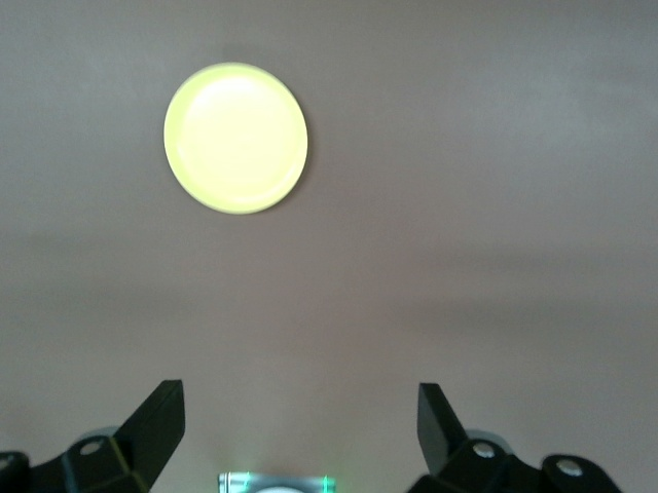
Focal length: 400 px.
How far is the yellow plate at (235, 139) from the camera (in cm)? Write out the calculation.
Physical span: about 19.0 cm
Edges: (235, 63), (235, 214)
Apparent span = 214 - 63 = 151 px
Distance from the camera = focal length * physical span / apparent span = 400 * 19.0 / 151 = 50.3 cm
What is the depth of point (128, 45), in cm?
49.8
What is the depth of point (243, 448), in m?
0.639
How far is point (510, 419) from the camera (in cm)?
62.1
